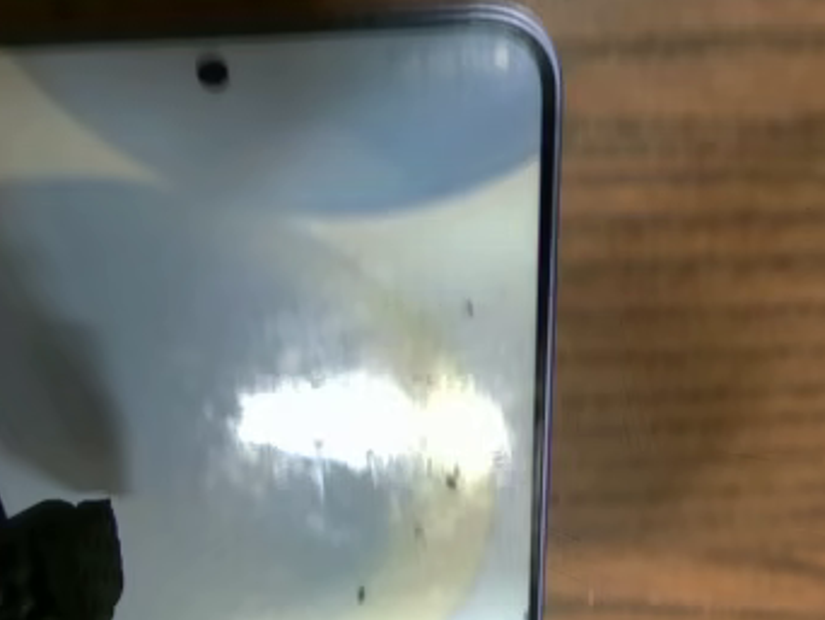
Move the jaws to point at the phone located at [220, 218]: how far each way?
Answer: Left: 2.9 cm, up: 3.6 cm
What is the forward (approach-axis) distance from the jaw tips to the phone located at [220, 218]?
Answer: 1.7 cm
